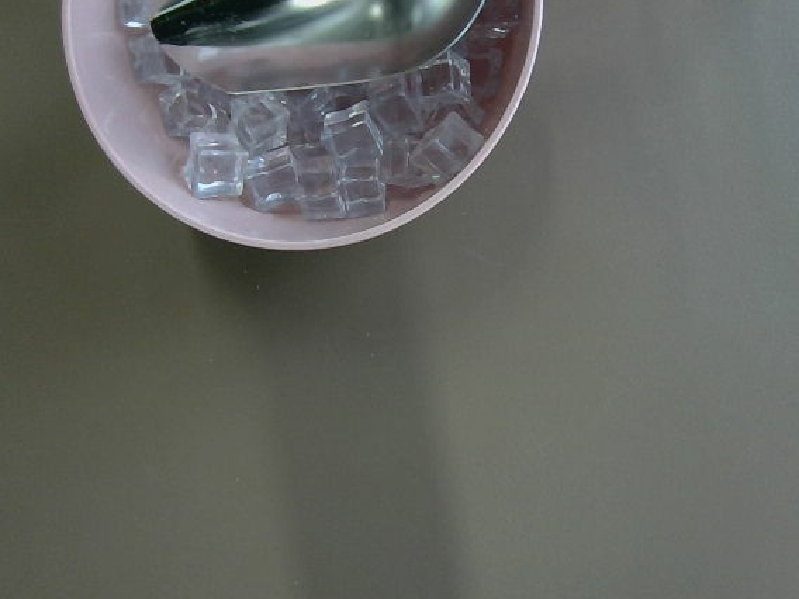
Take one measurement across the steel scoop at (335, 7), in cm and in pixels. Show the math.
Real size ≈ 14.6 cm
Endpoints: (154, 7), (480, 7)
Apparent size = 480 - 154 = 326 px
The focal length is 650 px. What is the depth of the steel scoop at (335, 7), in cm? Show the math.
Depth = focal length * real size / apparent size = 650 * 14.6 / 326 = 29.1 cm
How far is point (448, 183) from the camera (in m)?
0.28
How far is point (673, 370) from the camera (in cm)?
35.2
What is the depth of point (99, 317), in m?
0.37
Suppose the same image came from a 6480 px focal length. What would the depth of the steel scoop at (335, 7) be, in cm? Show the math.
Depth = focal length * real size / apparent size = 6480 * 14.6 / 326 = 290.2 cm
